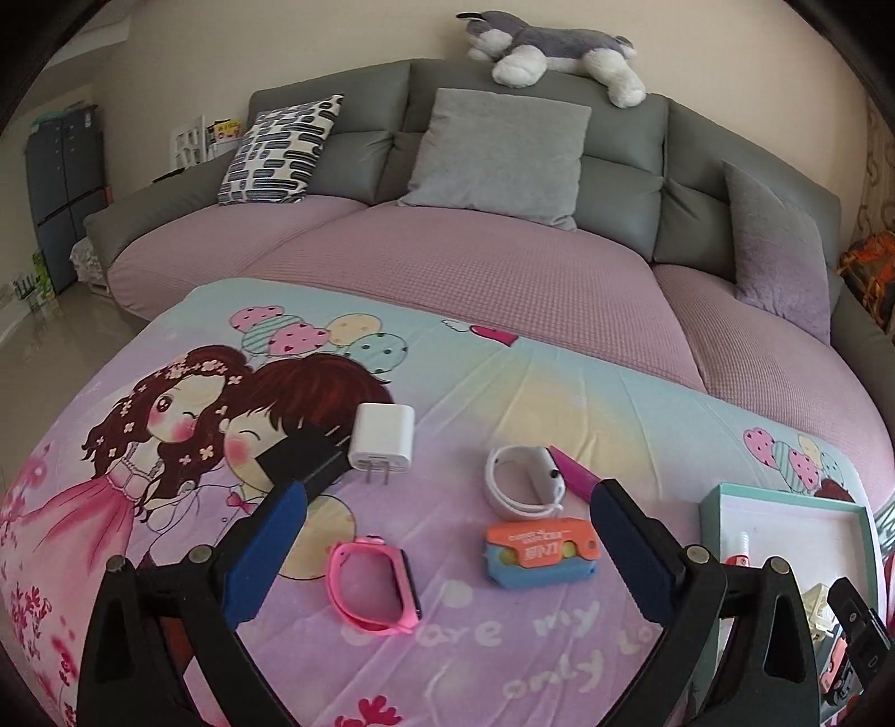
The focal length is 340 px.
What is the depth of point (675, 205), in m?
0.67
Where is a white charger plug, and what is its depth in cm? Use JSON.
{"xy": [384, 428], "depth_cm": 23.1}
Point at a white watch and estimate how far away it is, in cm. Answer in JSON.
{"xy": [536, 460], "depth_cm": 21.8}
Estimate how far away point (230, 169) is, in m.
0.79
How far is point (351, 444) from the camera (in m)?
0.23
